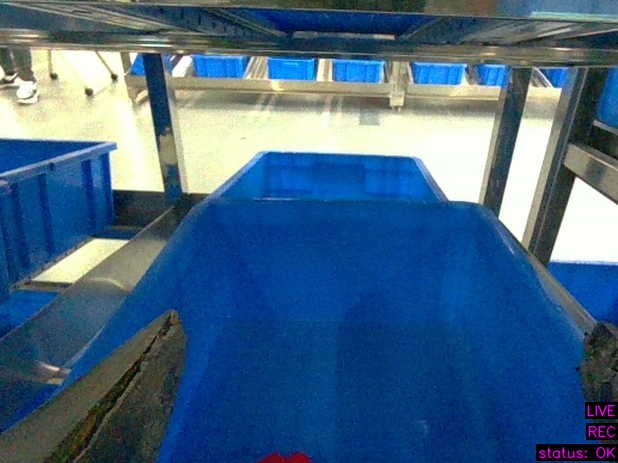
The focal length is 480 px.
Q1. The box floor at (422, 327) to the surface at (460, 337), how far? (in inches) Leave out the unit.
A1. 1.9

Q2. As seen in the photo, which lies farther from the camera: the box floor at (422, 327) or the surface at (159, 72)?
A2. surface at (159, 72)

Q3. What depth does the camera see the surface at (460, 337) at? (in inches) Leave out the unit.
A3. 22.3

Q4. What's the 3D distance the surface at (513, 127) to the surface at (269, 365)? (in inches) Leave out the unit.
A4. 26.0

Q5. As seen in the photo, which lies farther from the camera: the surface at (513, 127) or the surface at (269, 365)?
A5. surface at (513, 127)

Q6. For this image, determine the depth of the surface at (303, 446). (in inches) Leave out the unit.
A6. 17.4

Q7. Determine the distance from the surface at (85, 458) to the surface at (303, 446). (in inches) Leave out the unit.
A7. 16.1

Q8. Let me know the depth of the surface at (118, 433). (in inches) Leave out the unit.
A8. 3.1

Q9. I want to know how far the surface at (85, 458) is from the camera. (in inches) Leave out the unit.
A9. 2.8

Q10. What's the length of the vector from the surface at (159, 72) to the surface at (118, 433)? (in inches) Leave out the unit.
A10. 35.9

